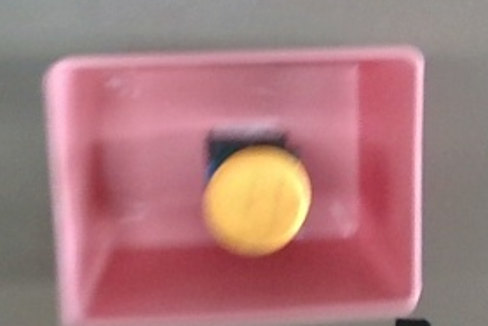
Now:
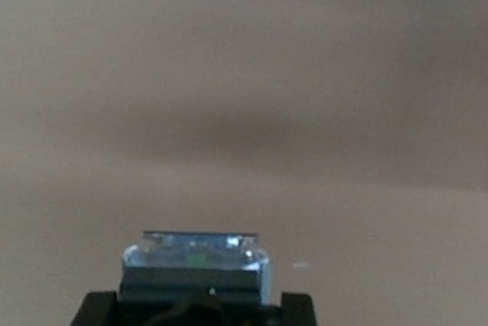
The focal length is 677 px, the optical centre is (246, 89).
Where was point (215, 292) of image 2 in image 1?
moved
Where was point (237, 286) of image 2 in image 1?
moved
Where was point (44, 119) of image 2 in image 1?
out of view
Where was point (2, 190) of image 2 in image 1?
out of view
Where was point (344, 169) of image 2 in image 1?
out of view
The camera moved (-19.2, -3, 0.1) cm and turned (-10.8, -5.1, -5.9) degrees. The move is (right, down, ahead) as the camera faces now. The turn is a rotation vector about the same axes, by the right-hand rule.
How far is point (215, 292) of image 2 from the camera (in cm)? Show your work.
In image 1: it moved, so can't triangulate
Depth by eye ≈ 16.2 cm
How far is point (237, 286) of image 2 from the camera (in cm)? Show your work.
In image 1: it moved, so can't triangulate
Depth by eye ≈ 16.3 cm
